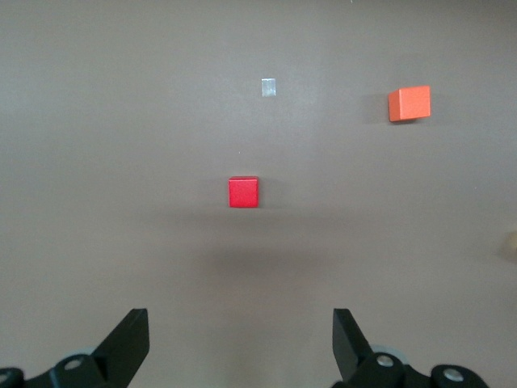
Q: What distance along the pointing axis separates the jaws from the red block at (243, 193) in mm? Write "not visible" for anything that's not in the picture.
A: 376 mm.
